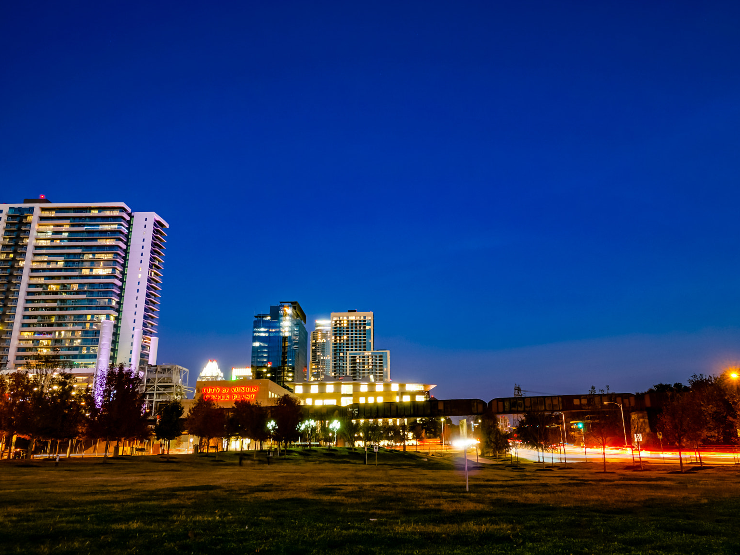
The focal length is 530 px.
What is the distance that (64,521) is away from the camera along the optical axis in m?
18.1

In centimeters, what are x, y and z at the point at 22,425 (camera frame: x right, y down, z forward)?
(-4088, 1748, 6438)

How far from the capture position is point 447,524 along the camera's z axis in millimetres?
18560

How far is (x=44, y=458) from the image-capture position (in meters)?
77.1

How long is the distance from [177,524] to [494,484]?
86.9 ft

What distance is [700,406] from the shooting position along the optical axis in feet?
228

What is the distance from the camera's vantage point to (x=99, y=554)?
13.5 meters

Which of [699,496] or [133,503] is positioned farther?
[699,496]

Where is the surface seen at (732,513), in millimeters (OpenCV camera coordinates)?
(15362, 9972, 21583)

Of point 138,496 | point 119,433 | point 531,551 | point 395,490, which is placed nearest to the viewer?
point 531,551

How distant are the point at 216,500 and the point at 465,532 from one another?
13414 mm

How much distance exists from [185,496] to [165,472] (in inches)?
982

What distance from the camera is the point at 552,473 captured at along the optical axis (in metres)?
53.7

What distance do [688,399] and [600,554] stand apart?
75377 mm

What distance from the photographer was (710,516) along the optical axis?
67.8 ft

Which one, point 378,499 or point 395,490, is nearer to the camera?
point 378,499

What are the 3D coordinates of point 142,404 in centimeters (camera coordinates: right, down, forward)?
(-2875, 1614, 6863)

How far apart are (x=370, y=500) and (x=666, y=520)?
43.7 feet

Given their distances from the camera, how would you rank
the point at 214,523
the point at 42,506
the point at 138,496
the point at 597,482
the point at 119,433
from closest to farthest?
the point at 214,523 → the point at 42,506 → the point at 138,496 → the point at 597,482 → the point at 119,433

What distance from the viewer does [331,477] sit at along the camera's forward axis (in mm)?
45499

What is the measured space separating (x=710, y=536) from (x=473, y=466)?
5720 centimetres

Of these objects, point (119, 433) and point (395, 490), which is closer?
point (395, 490)

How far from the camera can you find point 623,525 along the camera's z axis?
1834 cm
